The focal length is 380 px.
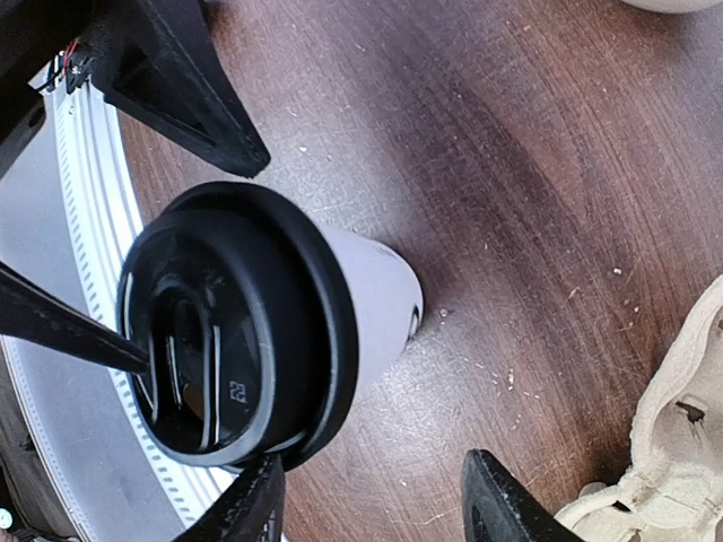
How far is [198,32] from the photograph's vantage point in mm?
81

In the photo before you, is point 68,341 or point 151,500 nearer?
point 68,341

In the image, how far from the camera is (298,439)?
0.300 ft

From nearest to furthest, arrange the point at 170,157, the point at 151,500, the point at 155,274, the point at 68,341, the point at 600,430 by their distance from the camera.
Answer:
the point at 68,341, the point at 155,274, the point at 600,430, the point at 170,157, the point at 151,500

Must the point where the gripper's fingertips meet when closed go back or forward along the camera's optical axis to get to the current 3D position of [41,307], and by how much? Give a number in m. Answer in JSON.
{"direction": "back", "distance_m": 0.034}

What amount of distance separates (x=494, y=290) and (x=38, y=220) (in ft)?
1.71

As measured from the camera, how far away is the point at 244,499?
0.07 m

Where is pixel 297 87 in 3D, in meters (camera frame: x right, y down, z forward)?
(-0.043, -0.110, 0.214)

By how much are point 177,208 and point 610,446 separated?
0.737 feet

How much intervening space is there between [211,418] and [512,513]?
2.93 inches

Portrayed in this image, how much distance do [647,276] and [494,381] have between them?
0.10 m

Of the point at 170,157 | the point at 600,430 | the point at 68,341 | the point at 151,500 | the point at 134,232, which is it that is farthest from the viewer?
the point at 151,500

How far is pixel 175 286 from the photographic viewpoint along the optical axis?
9.3cm

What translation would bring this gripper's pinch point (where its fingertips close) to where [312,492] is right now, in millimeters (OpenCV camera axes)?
(-39, 99, 138)

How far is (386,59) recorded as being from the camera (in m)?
0.19

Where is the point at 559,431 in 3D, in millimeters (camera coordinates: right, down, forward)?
(100, 86, 171)

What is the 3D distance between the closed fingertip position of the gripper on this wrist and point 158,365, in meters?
0.07

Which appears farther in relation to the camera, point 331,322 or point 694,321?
point 694,321

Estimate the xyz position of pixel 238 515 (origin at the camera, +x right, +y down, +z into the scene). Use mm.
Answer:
(-26, 50, 63)

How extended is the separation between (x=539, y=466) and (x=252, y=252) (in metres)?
0.19

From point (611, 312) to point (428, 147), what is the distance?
0.406 feet

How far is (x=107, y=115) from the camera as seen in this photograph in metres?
0.29

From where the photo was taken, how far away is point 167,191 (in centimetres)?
26.0

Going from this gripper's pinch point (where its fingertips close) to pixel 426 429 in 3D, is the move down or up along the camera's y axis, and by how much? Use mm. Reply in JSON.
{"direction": "down", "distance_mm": 35}

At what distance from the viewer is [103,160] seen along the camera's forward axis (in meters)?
0.29

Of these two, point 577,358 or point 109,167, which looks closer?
point 577,358

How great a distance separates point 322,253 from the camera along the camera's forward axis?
90 millimetres
